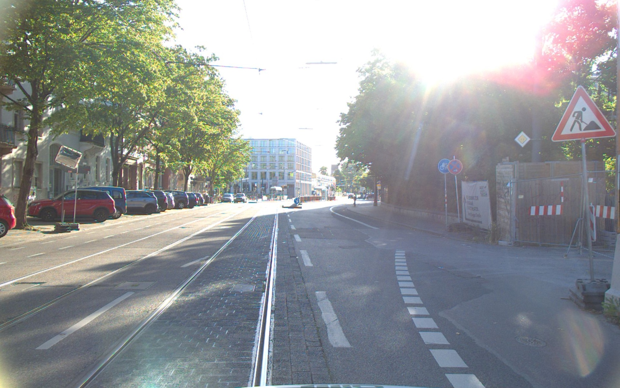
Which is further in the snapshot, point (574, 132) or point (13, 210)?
point (13, 210)

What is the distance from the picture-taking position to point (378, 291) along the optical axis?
327 inches

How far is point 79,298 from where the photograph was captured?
7507mm

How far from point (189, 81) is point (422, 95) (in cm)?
1546

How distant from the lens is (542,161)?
18.6 m

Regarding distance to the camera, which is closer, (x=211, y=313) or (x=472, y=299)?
(x=211, y=313)

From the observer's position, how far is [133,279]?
9043 millimetres

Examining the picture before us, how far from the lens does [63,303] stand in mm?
7149

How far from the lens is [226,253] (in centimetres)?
1305

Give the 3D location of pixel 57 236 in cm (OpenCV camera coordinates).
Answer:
(-962, 161, 1946)

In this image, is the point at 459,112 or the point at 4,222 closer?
the point at 4,222

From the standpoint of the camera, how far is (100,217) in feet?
90.4

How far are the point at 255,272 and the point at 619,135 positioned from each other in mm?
6510

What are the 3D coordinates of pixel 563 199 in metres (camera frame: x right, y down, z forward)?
(7.83, 0.26, 16.49)

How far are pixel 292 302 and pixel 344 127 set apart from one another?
4244 cm

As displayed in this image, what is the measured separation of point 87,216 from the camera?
27.2 metres

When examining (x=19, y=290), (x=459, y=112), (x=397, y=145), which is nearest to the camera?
(x=19, y=290)

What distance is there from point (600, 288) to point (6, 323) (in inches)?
295

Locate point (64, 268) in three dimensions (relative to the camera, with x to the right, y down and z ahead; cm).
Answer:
(-510, 150, 1061)

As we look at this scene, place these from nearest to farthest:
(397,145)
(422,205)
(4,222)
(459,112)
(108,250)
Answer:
(108,250) → (4,222) → (459,112) → (397,145) → (422,205)

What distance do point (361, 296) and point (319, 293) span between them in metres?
0.70

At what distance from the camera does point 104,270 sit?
33.7 feet

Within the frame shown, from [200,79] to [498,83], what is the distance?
21060 mm
